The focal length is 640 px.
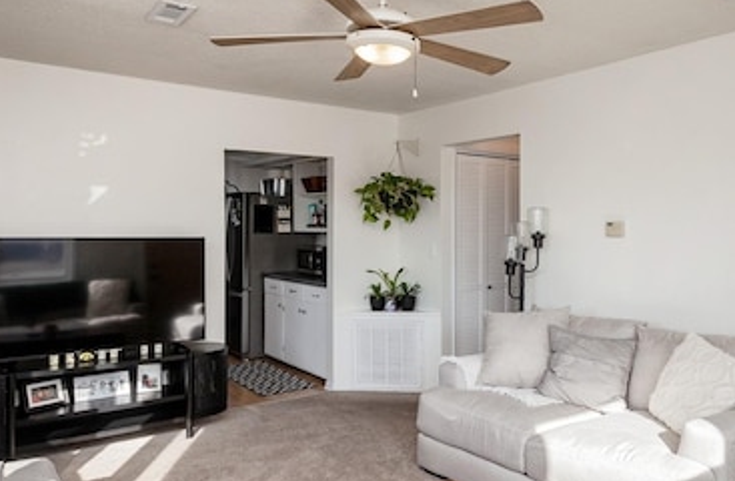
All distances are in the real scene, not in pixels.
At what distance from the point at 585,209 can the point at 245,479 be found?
2814mm

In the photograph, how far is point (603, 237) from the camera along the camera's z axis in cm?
421

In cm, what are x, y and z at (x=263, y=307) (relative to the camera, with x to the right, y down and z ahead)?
(-115, 77, 740)

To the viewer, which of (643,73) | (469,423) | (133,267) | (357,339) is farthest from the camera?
(357,339)

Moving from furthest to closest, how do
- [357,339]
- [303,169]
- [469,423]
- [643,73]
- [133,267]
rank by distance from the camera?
[303,169], [357,339], [133,267], [643,73], [469,423]

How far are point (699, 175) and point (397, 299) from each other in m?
2.97

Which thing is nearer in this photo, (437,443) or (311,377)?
(437,443)

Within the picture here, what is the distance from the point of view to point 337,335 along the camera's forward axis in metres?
5.82

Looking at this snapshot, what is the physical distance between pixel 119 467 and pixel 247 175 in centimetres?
425

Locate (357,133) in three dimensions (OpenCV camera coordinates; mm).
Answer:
(-70, -986, 6044)

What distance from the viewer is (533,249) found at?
4.73m

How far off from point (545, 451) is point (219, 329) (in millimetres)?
3234

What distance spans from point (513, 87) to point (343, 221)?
78.0 inches

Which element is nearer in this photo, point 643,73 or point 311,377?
point 643,73

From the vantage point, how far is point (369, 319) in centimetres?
574

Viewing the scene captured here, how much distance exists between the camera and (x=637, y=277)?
13.0 ft

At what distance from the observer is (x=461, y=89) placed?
16.6 feet

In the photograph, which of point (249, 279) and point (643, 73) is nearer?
point (643, 73)

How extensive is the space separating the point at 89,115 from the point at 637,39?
375 cm

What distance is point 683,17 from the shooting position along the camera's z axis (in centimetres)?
323

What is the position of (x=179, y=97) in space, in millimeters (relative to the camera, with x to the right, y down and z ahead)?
(-1429, -1096, 5209)

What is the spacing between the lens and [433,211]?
5820 millimetres

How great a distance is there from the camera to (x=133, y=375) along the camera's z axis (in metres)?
4.70
